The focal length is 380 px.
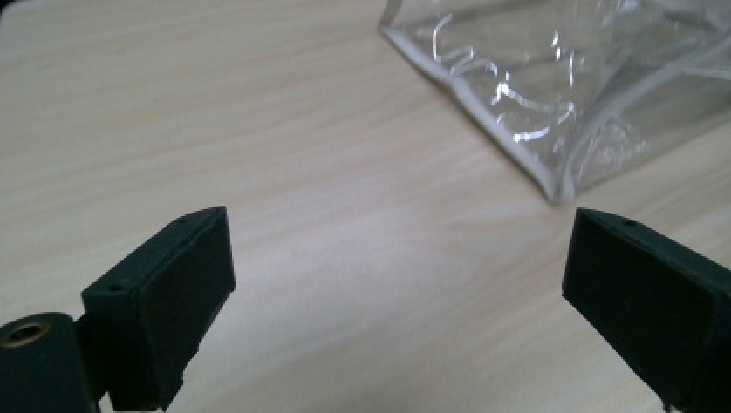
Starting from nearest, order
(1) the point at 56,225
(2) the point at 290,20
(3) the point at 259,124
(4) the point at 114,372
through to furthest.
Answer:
1. (4) the point at 114,372
2. (1) the point at 56,225
3. (3) the point at 259,124
4. (2) the point at 290,20

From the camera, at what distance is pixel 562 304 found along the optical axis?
0.185 meters

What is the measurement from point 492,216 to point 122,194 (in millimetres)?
208

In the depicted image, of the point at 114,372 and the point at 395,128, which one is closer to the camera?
the point at 114,372

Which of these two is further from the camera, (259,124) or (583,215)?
(259,124)

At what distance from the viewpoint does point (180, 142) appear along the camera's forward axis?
23.5cm

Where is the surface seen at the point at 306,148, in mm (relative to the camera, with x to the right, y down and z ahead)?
(-37, -36, 235)

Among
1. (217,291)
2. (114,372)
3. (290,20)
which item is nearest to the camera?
(114,372)

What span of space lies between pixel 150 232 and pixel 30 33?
23.2 cm

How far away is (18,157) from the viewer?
0.223 meters

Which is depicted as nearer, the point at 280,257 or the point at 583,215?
the point at 583,215

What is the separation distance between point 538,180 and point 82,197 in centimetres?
26.2

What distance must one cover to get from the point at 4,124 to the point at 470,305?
0.301 metres

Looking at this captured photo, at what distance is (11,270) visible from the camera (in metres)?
0.184

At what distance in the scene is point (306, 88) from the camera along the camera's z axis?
0.269 meters

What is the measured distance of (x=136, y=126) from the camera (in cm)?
24.1

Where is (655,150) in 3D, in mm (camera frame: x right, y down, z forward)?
(190, -37, 247)

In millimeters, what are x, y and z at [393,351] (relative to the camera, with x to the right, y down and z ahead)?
(12, 65, 170)

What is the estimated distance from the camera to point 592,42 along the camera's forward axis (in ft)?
1.040

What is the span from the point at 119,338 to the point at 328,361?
4.65 inches

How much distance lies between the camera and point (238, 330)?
17.2 cm

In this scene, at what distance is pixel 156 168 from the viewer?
0.222 m
